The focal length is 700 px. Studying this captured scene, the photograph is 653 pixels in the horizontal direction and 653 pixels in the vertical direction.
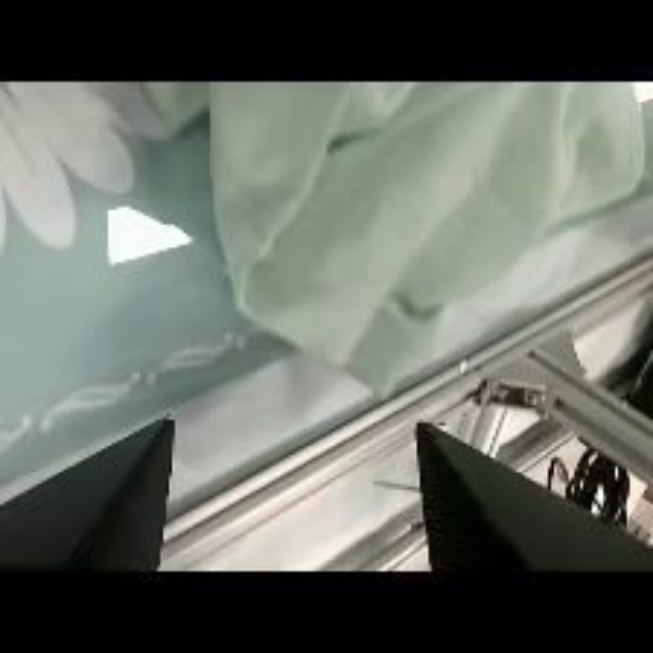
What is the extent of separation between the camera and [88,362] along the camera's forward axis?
20.8 centimetres

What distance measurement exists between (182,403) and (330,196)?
3.47 inches

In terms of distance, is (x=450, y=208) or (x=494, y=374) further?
(x=494, y=374)

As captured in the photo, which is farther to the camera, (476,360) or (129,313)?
(476,360)

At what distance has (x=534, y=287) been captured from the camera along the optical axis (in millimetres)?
387

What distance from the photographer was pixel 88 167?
0.579 feet

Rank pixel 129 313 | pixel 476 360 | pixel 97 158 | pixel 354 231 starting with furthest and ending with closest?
pixel 476 360 → pixel 354 231 → pixel 129 313 → pixel 97 158

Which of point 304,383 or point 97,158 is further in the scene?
point 304,383

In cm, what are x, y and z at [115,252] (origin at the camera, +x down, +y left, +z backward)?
(-2.4, 5.2, -19.4)

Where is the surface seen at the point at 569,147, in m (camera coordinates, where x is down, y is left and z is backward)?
(-0.085, -0.118, -0.310)

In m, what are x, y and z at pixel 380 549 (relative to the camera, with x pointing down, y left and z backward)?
(0.135, -0.048, -0.447)

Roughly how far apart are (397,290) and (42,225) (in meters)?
0.159

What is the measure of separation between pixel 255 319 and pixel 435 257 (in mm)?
97

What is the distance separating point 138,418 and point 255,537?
0.406ft

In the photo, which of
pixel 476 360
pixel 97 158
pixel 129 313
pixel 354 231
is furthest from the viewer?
pixel 476 360

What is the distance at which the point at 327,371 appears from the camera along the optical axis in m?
0.293

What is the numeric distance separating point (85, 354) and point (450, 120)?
0.498ft

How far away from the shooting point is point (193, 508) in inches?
11.27

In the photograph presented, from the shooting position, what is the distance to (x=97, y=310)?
201 mm

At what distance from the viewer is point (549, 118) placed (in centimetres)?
29.0

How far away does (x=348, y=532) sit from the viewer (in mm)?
399

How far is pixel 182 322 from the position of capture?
0.738 ft

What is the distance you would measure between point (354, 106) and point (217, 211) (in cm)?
5.4
